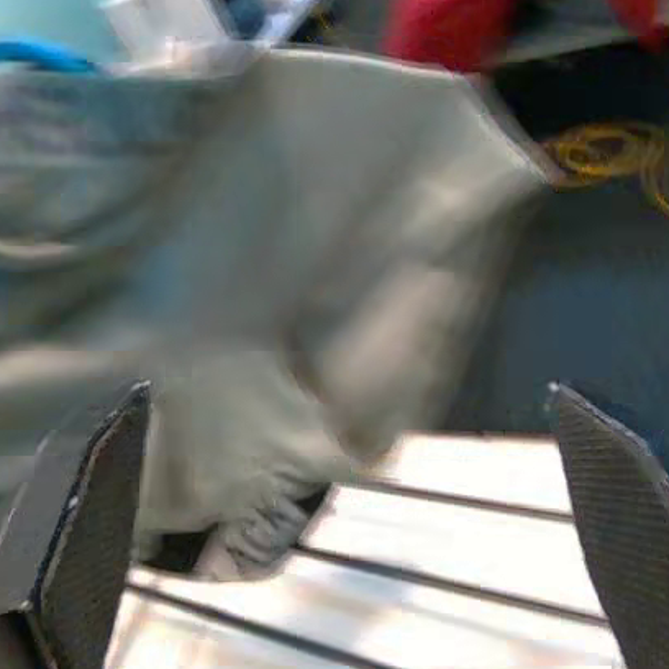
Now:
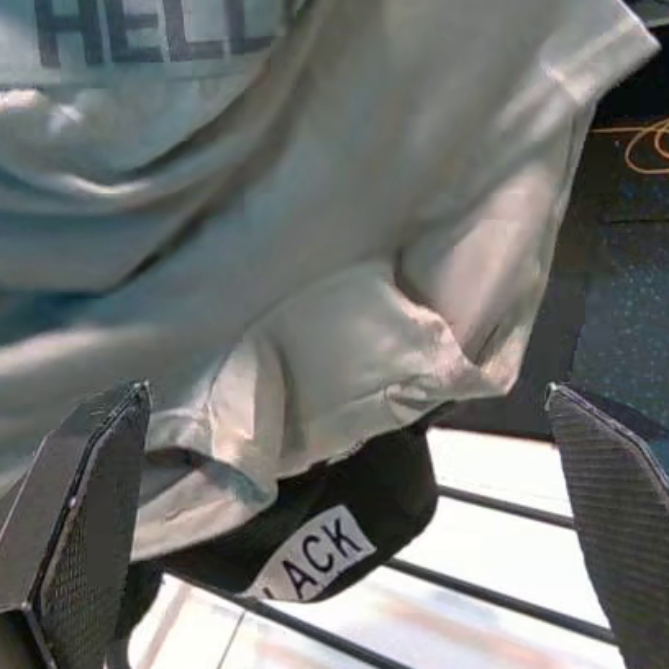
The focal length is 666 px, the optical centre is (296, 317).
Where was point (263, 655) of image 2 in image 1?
[223, 666]
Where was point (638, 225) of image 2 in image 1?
[555, 233]
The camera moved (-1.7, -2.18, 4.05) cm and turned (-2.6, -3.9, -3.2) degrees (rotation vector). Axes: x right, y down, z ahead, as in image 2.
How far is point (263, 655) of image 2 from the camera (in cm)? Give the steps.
Same point in image 1: (223, 666)
Lens distortion: small
Without the rotation = (223, 666) rotated by (2.6, 3.9, 3.2) degrees = (252, 623)
Disparity in y = 623 - 655 = -32 px
Pixels from centre = 623 - 317 = 306 px
Depth = (focal length × move down - pixels from centre × move ahead) / disparity = (666 × (-2.18) - 306 × 4.05) / (-32) = (-1451.88 - 1239.3) / (-32) = -2691.18 / (-32) = 84.1 cm
